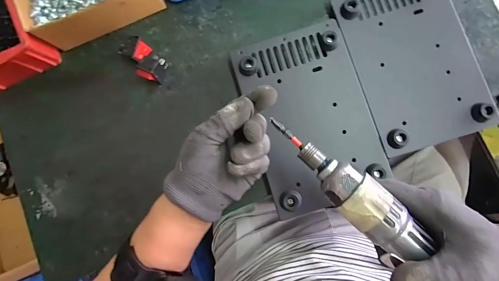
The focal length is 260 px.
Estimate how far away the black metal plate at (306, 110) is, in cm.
34.0
